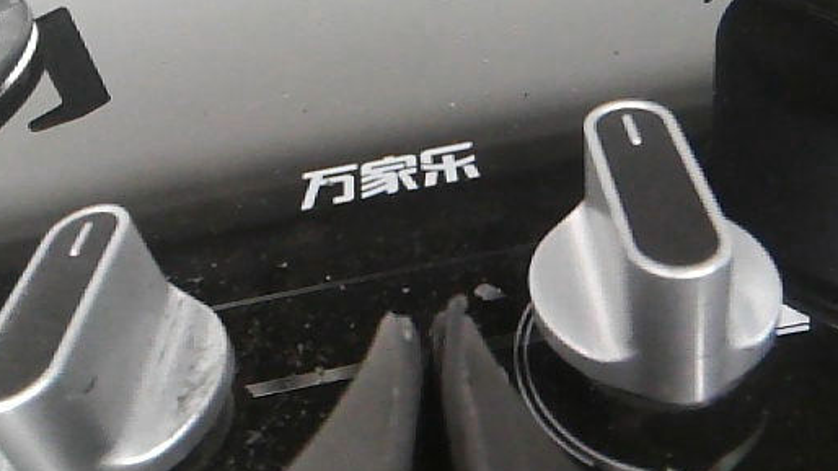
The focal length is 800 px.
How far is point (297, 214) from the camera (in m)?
0.196
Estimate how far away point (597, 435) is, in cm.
13.4
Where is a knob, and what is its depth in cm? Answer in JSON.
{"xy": [656, 297], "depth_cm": 10.9}
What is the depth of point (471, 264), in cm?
17.1
